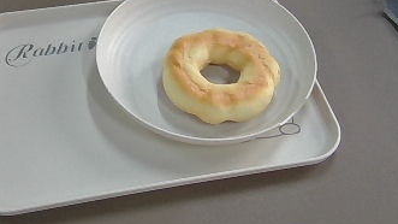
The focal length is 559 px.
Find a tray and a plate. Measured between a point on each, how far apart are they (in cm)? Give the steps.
Tray: at (38, 145), depth ≈ 46.4 cm
Plate: at (136, 54), depth ≈ 52.7 cm
Gap in the image plane ≈ 11.0 cm
Depth gap = 52.7 - 46.4 = 6.3 cm
Distance = √(gap in the image plane² + depth gap²) = √(11.0² + 6.3²) = 12.7 cm
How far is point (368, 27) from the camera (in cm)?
57.3
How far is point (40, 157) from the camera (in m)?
0.457
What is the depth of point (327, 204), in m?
0.440
